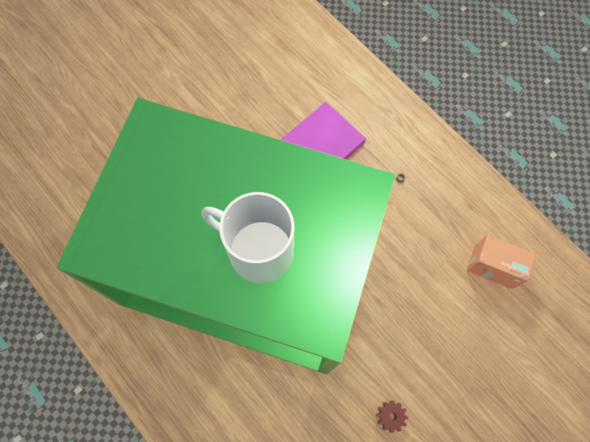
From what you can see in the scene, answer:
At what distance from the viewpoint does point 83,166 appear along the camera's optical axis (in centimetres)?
109.7

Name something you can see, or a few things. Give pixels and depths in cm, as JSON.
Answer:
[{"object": "mug", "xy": [256, 235], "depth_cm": 75.0}, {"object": "gear", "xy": [397, 416], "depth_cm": 93.1}, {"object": "box", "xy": [501, 262], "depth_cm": 96.6}]

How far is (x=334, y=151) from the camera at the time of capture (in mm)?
1085

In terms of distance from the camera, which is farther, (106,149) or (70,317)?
(106,149)

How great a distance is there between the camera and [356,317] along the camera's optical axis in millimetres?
1006

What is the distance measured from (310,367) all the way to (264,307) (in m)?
0.286

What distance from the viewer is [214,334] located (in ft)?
3.209

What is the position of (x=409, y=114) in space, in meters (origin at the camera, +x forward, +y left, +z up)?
(1.140, -0.237, 0.220)

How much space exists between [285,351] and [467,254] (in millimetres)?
390

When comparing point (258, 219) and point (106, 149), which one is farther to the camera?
point (106, 149)

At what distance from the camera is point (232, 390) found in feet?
3.165

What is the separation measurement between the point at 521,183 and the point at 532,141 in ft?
0.544

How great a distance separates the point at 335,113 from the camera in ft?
3.648

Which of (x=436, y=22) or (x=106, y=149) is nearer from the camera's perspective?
(x=106, y=149)

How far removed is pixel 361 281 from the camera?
0.734m

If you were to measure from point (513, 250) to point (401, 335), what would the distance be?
0.818 ft

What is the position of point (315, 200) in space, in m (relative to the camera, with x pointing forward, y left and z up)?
(0.771, -0.028, 0.028)

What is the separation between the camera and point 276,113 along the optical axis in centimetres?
113.9
